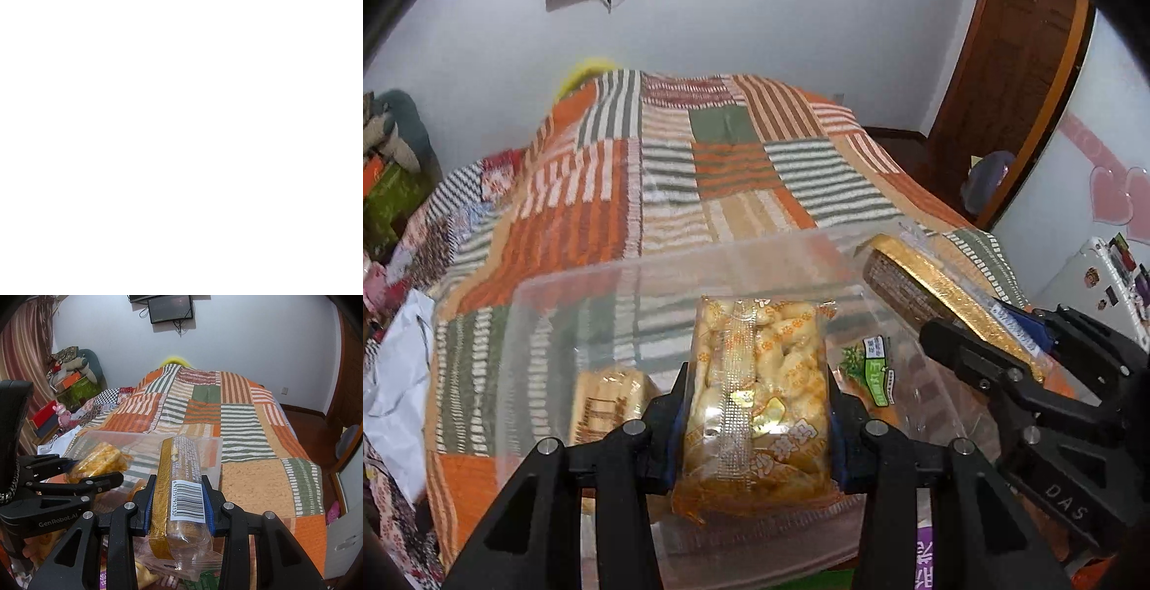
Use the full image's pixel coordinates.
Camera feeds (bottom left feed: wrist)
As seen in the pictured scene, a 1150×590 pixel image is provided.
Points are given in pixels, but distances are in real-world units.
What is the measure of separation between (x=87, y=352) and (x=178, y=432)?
168.2 centimetres

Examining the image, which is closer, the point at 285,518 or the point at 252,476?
the point at 285,518

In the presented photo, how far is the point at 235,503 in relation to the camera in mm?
169

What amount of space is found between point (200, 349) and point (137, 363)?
679mm

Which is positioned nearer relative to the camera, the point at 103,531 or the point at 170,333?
the point at 103,531

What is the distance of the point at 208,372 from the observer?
589 mm

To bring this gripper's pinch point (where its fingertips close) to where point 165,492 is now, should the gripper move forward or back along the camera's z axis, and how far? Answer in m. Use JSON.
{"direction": "back", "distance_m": 0.039}

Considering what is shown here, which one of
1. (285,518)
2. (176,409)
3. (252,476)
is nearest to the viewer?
(285,518)

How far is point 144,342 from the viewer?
110.9cm

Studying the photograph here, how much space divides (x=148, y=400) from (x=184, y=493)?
44.9 cm

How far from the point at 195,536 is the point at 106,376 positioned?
6.081 feet

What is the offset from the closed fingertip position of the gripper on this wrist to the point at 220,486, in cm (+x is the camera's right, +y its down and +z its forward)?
(6.5, 2.6, 7.4)

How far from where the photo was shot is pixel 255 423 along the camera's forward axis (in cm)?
35.8

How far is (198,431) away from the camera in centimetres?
37.9

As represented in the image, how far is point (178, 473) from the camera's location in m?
0.10

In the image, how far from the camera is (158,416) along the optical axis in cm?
44.4

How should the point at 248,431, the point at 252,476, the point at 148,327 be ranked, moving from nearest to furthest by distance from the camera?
the point at 252,476
the point at 248,431
the point at 148,327

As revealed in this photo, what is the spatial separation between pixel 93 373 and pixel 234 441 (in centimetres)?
162.6

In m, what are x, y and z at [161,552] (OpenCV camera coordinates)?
(-0.010, 0.067, 0.069)

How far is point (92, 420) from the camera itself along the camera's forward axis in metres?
0.49

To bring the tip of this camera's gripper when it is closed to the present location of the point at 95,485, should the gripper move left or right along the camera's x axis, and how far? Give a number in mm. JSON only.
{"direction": "left", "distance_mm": 76}

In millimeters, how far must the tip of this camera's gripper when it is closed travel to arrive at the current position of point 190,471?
29

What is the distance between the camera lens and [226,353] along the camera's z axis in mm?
1084

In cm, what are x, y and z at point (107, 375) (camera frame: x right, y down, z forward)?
(-86.4, -86.2, 141.3)

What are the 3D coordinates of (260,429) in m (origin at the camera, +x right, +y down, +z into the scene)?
(0.225, -0.043, 0.331)

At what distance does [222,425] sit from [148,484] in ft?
1.10

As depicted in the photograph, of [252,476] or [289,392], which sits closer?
[252,476]
